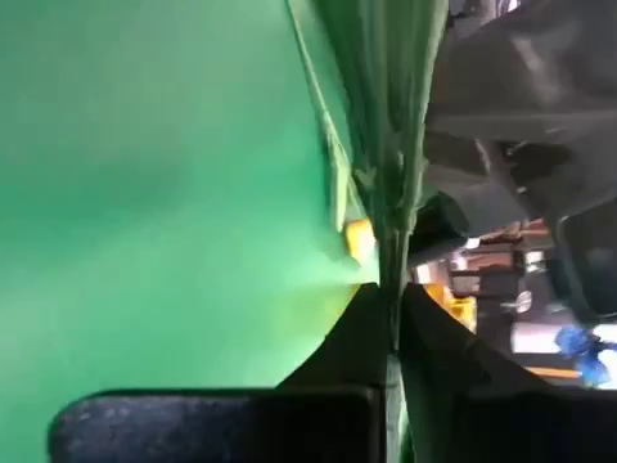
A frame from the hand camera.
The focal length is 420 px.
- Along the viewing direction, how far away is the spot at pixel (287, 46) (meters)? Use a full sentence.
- The camera sees the spot at pixel (287, 46) at a depth of 0.39 m.
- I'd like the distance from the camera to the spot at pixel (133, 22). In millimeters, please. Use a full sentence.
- The spot at pixel (133, 22) sits 236 mm from the camera.
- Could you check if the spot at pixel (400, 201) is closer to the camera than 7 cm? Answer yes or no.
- no
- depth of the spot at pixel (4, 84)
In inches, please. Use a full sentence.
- The camera is separated from the spot at pixel (4, 84) by 7 in.
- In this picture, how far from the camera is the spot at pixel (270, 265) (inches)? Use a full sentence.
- The distance from the camera to the spot at pixel (270, 265) is 14 in.
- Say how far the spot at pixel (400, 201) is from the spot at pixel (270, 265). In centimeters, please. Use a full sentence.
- Between the spot at pixel (400, 201) and the spot at pixel (270, 265), the distance is 26 cm.
